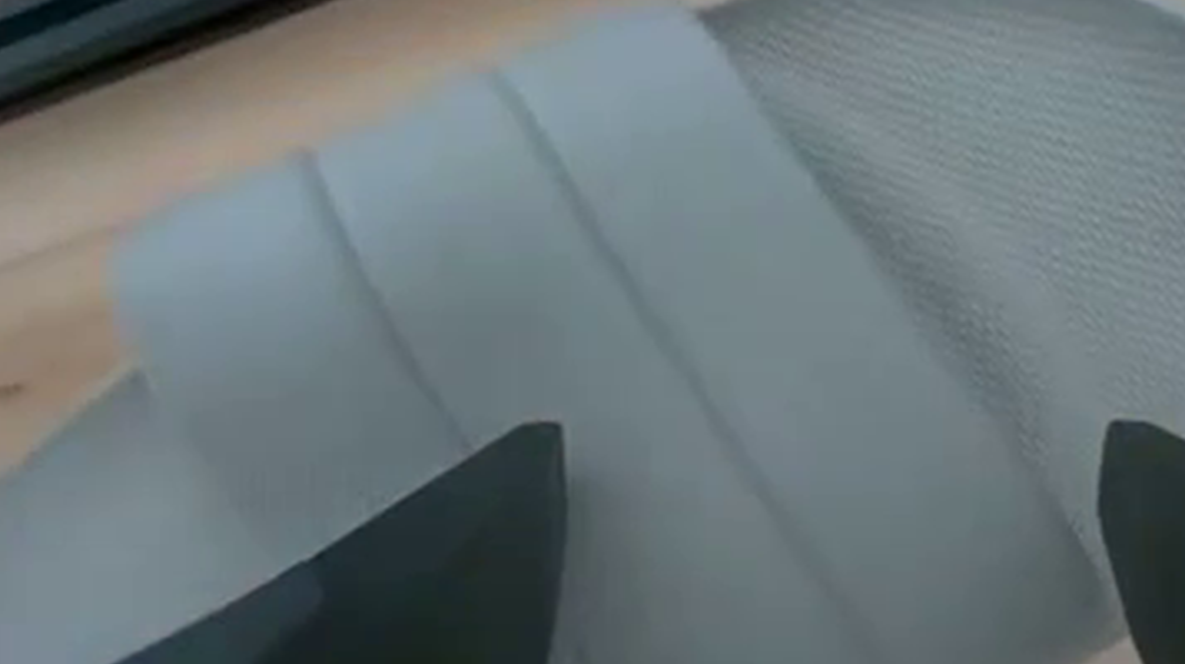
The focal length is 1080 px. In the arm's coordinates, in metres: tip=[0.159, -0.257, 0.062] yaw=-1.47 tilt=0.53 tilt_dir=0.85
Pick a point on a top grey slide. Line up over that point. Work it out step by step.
Top grey slide: pixel (848, 230)
Spot straight below the gripper: (886, 440)
Gap right in the image ≈ -0.006 m
Gap up in the image ≈ 0.025 m
Image right, in the arm's axes = (cos(yaw), sin(yaw)) = (cos(-1.47), sin(-1.47)) = (0.101, -0.995)
Image up, in the arm's axes = (-sin(yaw), cos(yaw)) = (0.995, 0.101)
Move = gap right × image right + gap up × image up = -0.006 × (0.101, -0.995) + 0.025 × (0.995, 0.101) = (0.024, 0.008) m
Target = tip + move = (0.159, -0.257) + (0.024, 0.008) = (0.183, -0.249) m
Length of the move = √(0.024² + 0.008²) = 0.025 m
Lined up before the move (within 0.02 m)? 0.025 ≥ 0.02, so no
